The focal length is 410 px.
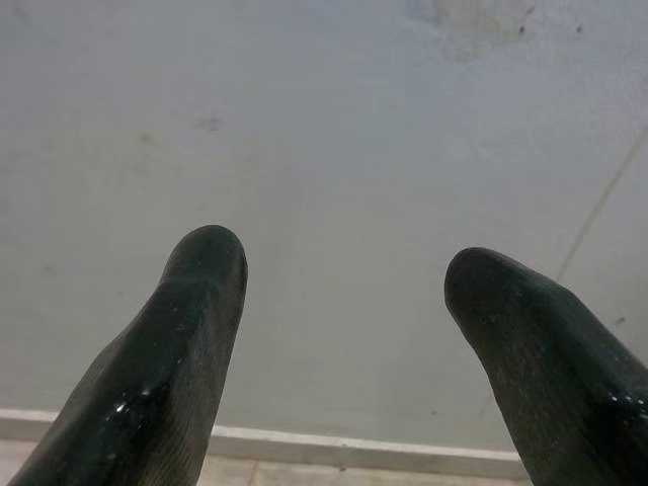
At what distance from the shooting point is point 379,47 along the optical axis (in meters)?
0.411

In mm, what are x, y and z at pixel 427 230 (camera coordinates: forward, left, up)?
(533, -129, 18)

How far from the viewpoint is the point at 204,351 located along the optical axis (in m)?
0.068

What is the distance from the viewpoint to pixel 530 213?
1.706 feet

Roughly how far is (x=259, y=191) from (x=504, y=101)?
0.296m

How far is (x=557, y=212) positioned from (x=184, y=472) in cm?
55.8

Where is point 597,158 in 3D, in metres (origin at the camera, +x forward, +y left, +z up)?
(0.483, -0.319, 0.101)

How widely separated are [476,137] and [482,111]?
28 mm

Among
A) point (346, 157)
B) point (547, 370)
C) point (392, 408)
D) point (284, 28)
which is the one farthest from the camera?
point (392, 408)

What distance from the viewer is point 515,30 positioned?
0.410 m

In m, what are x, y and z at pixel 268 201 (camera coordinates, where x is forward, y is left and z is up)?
(0.509, 0.074, 0.052)

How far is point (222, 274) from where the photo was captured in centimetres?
8.3

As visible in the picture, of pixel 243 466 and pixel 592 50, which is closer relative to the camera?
pixel 592 50

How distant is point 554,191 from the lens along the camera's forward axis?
0.505m

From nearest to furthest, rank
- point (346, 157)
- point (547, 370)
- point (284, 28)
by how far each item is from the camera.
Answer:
point (547, 370) < point (284, 28) < point (346, 157)

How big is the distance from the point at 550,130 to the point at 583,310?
1.527ft

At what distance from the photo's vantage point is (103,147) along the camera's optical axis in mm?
475

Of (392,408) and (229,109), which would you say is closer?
(229,109)

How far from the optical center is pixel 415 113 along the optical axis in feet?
1.474

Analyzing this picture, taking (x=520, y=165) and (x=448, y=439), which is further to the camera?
(x=448, y=439)

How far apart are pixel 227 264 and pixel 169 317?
0.081 feet

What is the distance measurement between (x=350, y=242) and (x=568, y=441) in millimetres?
483

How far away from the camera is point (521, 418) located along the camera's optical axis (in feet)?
0.241
